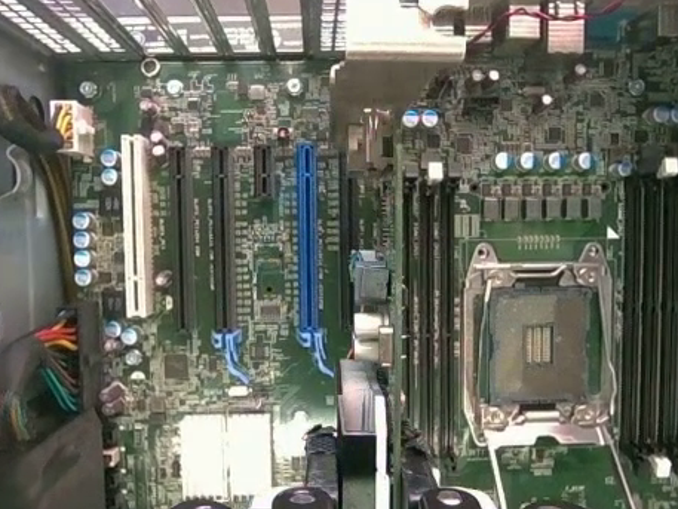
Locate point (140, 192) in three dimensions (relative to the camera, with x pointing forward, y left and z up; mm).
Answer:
(276, 94, 29)

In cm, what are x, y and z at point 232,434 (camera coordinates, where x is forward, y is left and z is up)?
(28.7, 5.3, -8.9)

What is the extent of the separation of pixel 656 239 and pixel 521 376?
0.096 m

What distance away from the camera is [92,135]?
27.8 cm

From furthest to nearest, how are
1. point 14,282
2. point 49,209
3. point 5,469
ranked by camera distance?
point 49,209
point 14,282
point 5,469

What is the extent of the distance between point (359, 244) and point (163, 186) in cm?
10.0

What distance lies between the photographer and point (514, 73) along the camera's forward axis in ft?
0.951

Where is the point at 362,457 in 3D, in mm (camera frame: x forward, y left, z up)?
(128, -5, -45)

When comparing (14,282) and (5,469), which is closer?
(5,469)

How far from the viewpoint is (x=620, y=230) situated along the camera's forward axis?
0.295m

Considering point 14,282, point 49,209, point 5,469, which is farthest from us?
point 49,209

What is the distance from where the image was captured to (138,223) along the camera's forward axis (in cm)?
27.7

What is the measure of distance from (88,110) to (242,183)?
0.080m

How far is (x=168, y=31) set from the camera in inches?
9.89

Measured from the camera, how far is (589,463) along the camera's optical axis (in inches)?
11.74

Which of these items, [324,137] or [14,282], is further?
[324,137]

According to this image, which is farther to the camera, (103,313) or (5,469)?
(103,313)

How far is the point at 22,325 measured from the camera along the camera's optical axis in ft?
0.818

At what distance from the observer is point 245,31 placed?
0.252m

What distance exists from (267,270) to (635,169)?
0.190 meters

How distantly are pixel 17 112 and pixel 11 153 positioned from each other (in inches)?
0.82

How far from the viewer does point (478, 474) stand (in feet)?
0.965

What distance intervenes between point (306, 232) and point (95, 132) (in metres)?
0.113
